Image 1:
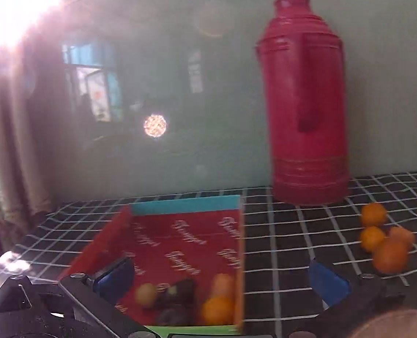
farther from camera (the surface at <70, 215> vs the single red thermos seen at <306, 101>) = The surface at <70, 215>
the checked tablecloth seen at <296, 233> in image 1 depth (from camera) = 355 mm
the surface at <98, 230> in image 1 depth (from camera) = 459 mm
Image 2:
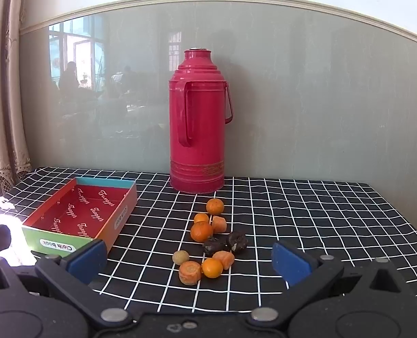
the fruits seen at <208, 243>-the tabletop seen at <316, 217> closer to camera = The fruits
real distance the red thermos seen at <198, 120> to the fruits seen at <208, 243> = 296 mm
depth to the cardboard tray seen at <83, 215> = 520 mm
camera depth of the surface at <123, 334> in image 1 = 59 mm
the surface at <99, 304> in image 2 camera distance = 55 mm
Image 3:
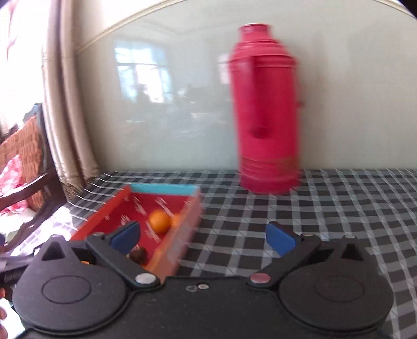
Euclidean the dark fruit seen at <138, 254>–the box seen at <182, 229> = 78 mm
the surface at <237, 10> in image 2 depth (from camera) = 627 mm
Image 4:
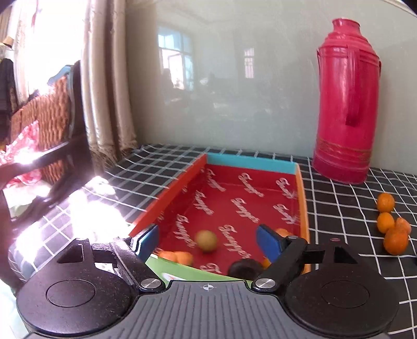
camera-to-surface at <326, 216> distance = 262 mm
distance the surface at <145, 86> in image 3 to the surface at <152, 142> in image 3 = 188 mm
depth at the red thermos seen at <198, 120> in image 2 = 591 mm
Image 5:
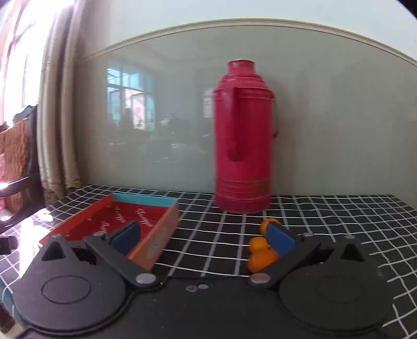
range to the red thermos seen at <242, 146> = 407 mm
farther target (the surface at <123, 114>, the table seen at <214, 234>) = The surface at <123, 114>
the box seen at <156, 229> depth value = 282 mm
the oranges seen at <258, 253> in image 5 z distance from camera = 249 mm
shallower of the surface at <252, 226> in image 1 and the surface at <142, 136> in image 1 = The surface at <252, 226> in image 1
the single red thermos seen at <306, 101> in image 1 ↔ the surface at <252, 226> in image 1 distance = 204 mm
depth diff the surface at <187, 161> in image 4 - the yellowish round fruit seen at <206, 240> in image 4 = 266 mm
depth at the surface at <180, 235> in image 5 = 361 mm
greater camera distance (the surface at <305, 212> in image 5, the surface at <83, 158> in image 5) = The surface at <83, 158> in image 5
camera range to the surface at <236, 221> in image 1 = 378 mm
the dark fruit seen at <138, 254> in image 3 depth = 259 mm
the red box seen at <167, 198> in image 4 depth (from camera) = 242 mm
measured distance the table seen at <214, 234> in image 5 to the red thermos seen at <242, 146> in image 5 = 193 mm
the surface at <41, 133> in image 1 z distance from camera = 643 mm
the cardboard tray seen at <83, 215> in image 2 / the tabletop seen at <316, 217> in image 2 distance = 536 mm
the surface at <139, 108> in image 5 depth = 599 mm
